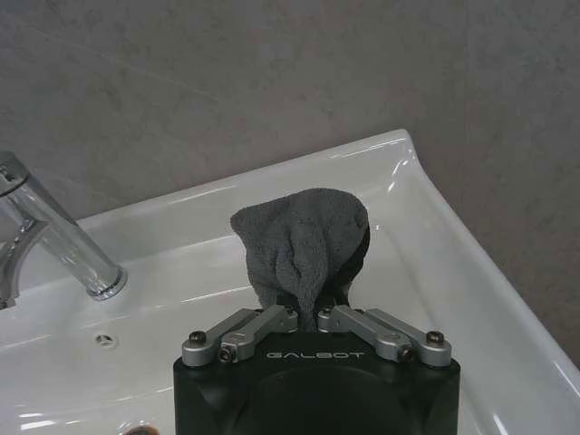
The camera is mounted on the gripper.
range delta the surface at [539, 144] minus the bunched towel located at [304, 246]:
25.3 cm
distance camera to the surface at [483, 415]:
22.2 cm
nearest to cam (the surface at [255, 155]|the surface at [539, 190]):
The surface at [255, 155]
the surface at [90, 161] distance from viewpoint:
41.1 cm
